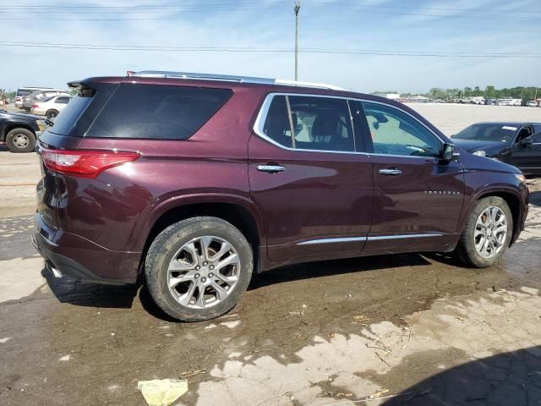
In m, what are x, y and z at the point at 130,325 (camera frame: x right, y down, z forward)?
(-1.08, 0.95, 3.57)

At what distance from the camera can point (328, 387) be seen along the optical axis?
9.30 feet

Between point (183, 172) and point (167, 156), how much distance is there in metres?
0.17

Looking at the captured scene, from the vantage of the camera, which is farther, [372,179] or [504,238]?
[504,238]

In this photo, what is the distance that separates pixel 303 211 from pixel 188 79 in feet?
4.56

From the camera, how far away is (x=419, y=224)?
4.46 m

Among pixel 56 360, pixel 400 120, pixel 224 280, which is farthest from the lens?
pixel 400 120

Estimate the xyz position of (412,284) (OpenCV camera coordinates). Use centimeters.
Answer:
(140, 81, 456)

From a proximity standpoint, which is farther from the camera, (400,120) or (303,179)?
(400,120)

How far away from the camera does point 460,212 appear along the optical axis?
468 cm

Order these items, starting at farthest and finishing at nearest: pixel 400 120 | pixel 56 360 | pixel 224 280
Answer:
pixel 400 120
pixel 224 280
pixel 56 360

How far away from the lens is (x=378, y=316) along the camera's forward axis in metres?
3.82

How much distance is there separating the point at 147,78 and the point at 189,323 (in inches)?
75.3

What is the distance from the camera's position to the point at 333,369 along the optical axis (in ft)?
9.96

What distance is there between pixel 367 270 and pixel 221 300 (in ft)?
6.33

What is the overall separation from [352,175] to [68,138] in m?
2.27

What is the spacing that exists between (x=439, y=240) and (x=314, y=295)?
145 centimetres

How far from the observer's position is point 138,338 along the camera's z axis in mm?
3365

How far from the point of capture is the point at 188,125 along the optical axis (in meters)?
3.47

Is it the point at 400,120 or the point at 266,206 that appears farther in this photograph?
the point at 400,120

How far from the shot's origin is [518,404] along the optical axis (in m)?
2.68

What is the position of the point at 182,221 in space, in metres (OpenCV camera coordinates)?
(-0.66, 0.14, 3.46)

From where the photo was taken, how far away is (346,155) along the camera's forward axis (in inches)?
158
